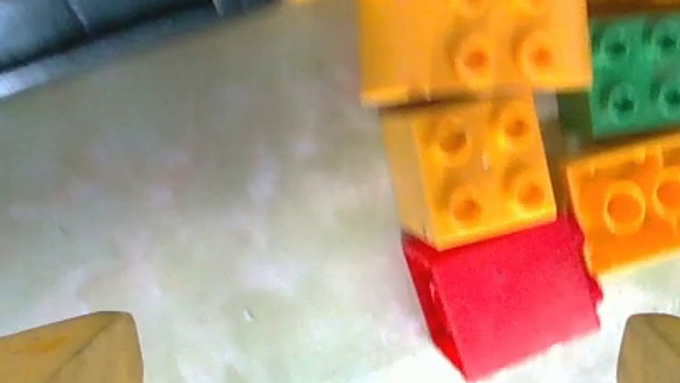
How far back from the lens is the red lego at (x=517, y=293)?
(A) 10.4 inches (B) 2.5 inches (C) 4.0 inches (D) 6.5 inches
(D) 6.5 inches
For my lab report, what is the width of the small orange-yellow brick at (x=468, y=168)?
(A) 1.6 inches (B) 0.8 inches
(A) 1.6 inches
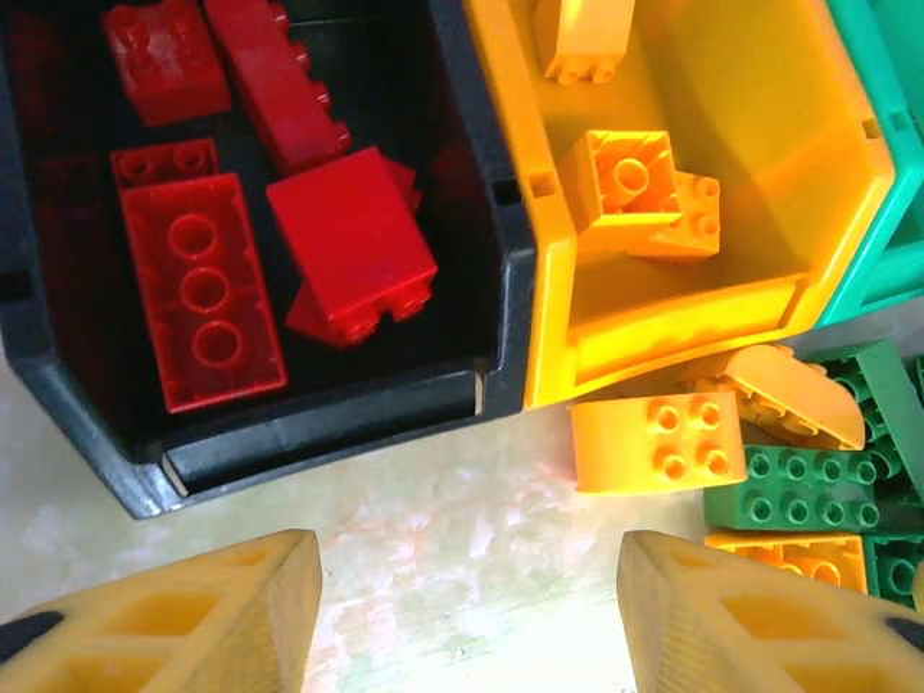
How far back from the lens is the black plastic bin at (x=396, y=61)?
(A) 7.8 inches (B) 12.2 inches (C) 5.0 inches
(A) 7.8 inches
For my lab report, what is the width of the orange lego brick at (x=640, y=446)?
(A) 0.7 inches (B) 2.1 inches (C) 3.8 inches (D) 1.2 inches
(D) 1.2 inches
